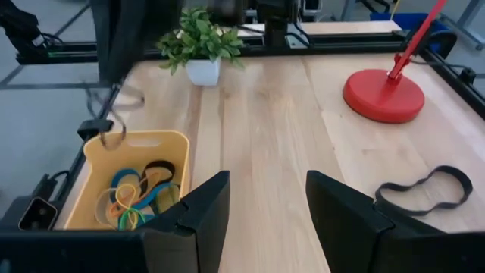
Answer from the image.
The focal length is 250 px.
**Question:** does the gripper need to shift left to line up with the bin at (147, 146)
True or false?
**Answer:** true

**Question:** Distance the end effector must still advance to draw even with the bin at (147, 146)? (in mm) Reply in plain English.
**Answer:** Roughly 229 millimeters ahead of the tips.

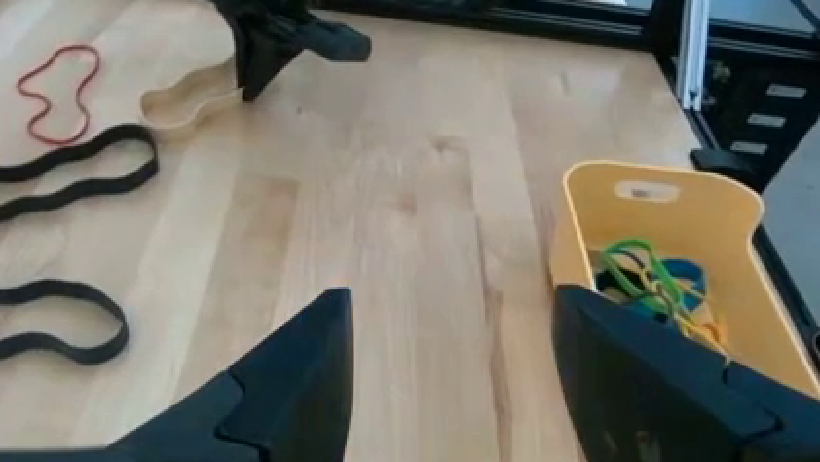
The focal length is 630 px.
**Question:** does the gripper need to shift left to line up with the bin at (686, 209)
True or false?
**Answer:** false

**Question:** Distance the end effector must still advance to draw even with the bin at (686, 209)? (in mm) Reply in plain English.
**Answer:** Roughly 325 millimeters ahead of the tips.

